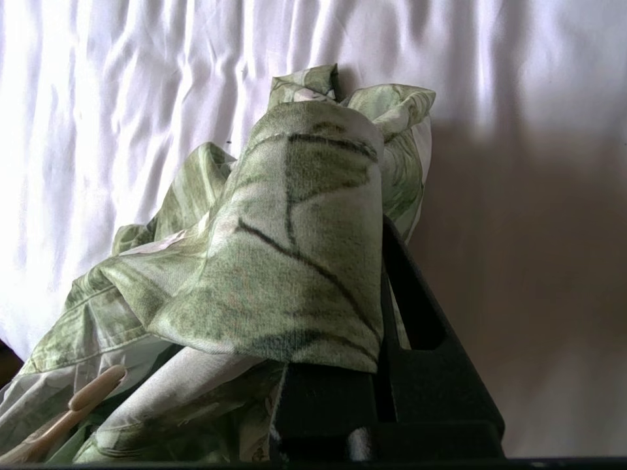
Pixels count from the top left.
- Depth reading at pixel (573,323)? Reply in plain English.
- Roughly 21.5 cm from the viewpoint.
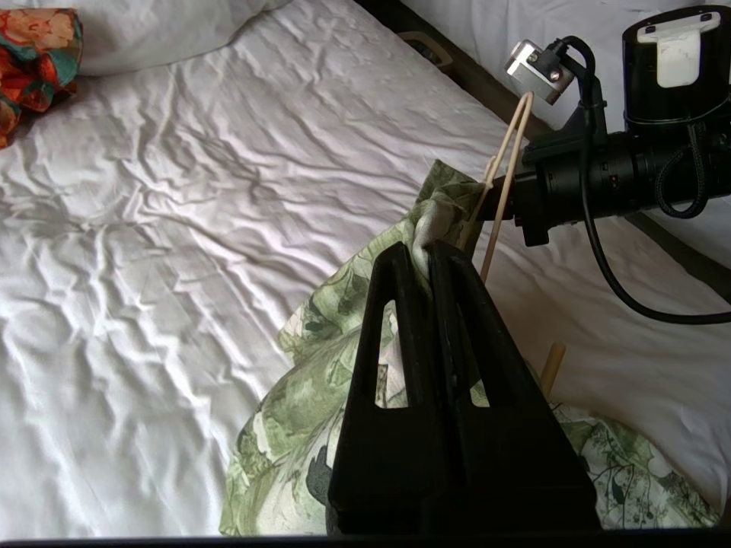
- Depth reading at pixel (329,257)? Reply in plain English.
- Roughly 64.6 cm from the viewpoint.
